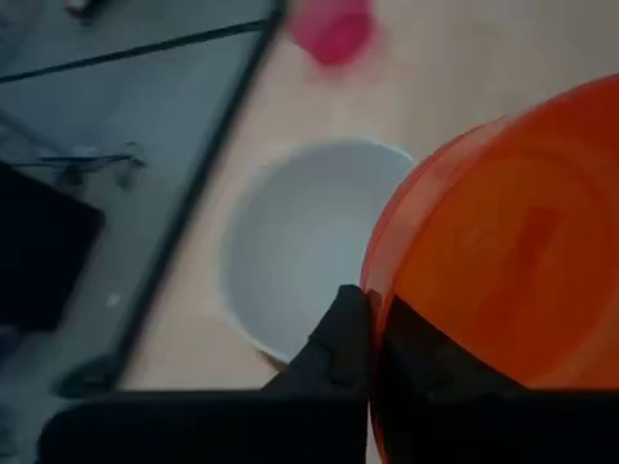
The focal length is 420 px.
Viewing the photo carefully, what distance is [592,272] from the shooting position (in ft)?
0.453

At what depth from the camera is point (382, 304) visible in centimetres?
8.5

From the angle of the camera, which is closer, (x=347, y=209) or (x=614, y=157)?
(x=614, y=157)

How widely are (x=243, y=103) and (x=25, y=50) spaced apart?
13.017 ft

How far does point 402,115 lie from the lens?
460 mm

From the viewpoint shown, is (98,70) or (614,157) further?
(98,70)

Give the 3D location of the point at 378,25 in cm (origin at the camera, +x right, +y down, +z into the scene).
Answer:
(9.1, -27.2, 54.4)

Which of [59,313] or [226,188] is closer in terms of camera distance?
[226,188]

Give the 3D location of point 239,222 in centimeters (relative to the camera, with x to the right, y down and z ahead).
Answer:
(-4.8, -0.7, 29.4)

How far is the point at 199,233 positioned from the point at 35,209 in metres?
1.650

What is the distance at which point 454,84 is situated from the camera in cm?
44.0

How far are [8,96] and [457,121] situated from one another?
4.250 m

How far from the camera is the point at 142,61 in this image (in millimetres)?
2618

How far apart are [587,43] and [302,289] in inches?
14.07

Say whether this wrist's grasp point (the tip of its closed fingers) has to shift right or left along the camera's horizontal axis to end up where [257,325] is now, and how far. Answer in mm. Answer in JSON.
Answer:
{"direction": "left", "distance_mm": 49}

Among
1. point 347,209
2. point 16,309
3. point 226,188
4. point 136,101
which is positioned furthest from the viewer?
point 136,101

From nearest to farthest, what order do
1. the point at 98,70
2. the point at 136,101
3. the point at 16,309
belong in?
the point at 16,309 → the point at 136,101 → the point at 98,70

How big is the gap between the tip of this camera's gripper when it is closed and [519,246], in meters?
0.063

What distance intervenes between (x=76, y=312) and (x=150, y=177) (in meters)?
0.696

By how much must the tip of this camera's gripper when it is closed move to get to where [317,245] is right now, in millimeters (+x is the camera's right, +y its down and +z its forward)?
(-10, -10, 204)

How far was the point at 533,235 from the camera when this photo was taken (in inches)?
5.34

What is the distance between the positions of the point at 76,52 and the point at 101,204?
1753 mm

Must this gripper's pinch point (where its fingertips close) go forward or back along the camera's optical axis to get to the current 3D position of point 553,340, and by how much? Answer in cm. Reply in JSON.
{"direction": "forward", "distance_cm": 3.3}

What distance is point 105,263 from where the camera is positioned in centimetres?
195.6

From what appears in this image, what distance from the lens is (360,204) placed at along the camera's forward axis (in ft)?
1.001

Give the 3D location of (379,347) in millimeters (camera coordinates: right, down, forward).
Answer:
(14, 23, 81)

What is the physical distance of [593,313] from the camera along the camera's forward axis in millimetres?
140
